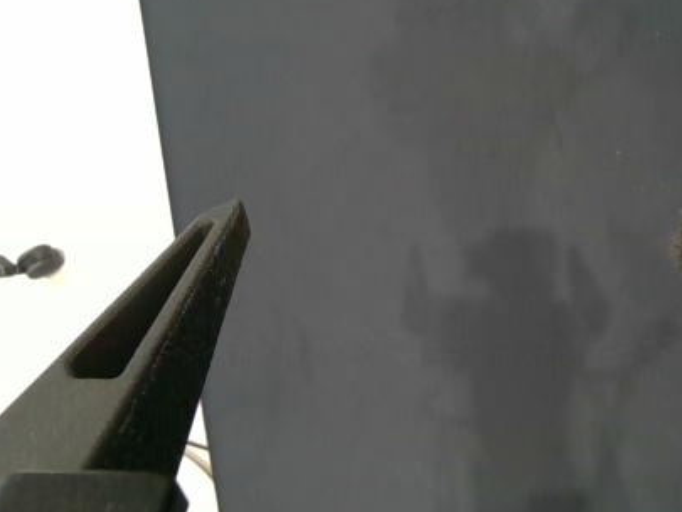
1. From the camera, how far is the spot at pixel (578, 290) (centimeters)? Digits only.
34.2
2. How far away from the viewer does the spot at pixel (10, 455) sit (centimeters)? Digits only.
7.3
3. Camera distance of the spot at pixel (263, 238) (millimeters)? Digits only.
403
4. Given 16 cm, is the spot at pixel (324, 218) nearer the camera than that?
no
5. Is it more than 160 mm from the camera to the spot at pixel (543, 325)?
yes
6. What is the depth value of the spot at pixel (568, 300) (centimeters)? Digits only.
34.5
